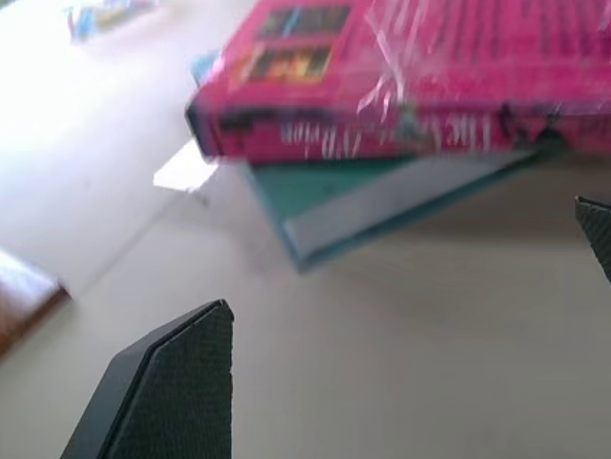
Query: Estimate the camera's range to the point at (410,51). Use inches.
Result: 9.3 in, roughly.
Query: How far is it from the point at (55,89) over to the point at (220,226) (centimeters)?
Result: About 24.6 cm.
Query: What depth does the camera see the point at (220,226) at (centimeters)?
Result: Estimated at 27.3 cm.
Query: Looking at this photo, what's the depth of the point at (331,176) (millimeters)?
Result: Somewhere near 238 mm.
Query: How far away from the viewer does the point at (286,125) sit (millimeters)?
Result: I'd say 234 mm.
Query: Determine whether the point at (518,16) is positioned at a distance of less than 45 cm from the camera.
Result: Yes
